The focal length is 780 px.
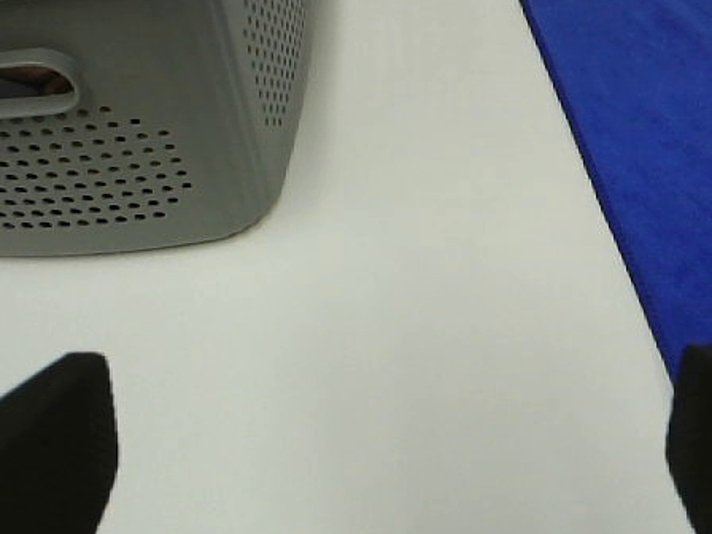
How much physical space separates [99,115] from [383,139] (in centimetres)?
19.1

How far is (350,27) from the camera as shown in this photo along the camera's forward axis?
22.31 inches

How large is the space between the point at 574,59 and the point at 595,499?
0.981 feet

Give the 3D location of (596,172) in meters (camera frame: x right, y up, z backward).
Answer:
(0.144, 0.056, -0.462)

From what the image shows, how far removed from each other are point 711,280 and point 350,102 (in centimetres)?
25.0

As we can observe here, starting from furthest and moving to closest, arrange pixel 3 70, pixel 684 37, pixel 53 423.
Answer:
pixel 684 37 → pixel 3 70 → pixel 53 423

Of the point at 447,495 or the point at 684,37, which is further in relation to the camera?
the point at 684,37

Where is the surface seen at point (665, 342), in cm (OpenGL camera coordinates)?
(15.4, -3.7, -39.1)

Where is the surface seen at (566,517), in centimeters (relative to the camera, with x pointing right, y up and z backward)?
(9.2, -10.8, -35.1)

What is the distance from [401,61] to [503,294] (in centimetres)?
20.5

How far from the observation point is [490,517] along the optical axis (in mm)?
355

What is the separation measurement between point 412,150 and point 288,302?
131mm

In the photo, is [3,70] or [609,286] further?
[609,286]

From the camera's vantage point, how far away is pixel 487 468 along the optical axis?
36.7 cm

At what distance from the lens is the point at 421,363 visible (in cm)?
40.1

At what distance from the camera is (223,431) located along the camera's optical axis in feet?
1.290

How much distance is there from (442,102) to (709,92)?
17.1 cm

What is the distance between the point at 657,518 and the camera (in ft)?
1.136

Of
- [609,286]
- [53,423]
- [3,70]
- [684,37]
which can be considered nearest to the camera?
[53,423]

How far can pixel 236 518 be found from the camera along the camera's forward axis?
36.8 cm

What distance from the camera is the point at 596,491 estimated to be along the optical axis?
13.99 inches

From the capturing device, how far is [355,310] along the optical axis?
0.424 m

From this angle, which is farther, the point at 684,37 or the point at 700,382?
the point at 684,37
